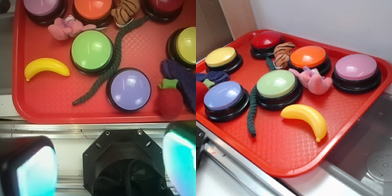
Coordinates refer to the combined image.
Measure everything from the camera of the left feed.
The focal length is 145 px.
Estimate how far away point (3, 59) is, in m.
0.311
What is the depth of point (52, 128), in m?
0.275
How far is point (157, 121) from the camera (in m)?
0.274
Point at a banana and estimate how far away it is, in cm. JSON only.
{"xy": [46, 67], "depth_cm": 26.6}
